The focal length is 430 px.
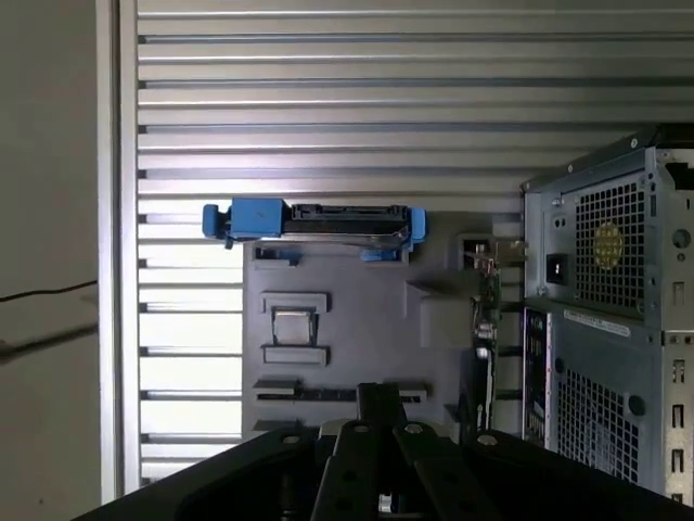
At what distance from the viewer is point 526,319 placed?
36.1cm

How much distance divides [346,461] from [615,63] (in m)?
0.424

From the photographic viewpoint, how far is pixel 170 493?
8.4 centimetres

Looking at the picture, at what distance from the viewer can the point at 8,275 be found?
119.2 cm

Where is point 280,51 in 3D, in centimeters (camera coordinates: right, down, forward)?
(-5.9, -18.9, 37.7)

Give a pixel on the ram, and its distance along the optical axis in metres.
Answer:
(316, 394), 0.367 metres

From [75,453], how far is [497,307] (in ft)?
4.462

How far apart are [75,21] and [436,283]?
135.0 cm

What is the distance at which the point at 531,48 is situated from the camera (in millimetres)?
372

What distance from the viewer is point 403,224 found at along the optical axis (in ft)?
0.729

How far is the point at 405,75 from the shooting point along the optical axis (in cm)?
37.5

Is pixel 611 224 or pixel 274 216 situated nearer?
pixel 274 216

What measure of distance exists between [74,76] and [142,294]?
1127 millimetres

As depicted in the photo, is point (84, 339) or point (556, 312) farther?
point (84, 339)

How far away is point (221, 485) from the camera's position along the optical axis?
0.089m

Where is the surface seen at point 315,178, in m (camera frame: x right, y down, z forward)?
(-0.029, -0.076, 0.379)

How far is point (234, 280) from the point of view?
379 mm

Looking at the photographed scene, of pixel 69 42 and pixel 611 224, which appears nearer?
pixel 611 224
